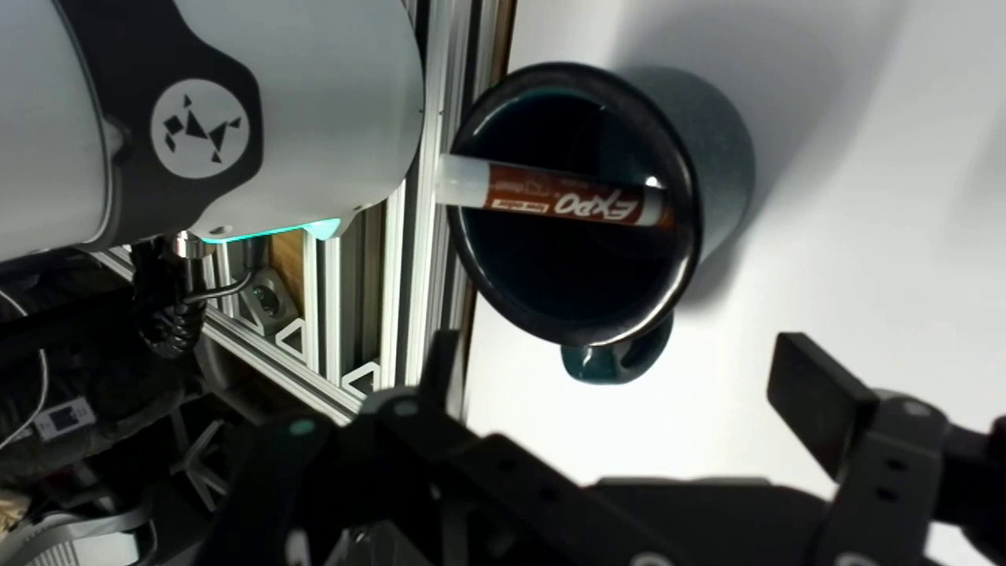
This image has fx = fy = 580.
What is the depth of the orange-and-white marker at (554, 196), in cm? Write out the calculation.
Actual span ≈ 1.6 cm
Endpoints: (552, 215), (558, 172)
Span in the image = √((558 - 552)² + (215 - 172)²) = 43 px
Depth = focal length · actual span / span in the image = 580 · 1.6 / 43 = 21.6 cm
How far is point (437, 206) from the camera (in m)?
0.310
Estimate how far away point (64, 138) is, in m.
0.184
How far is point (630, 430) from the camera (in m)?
0.332
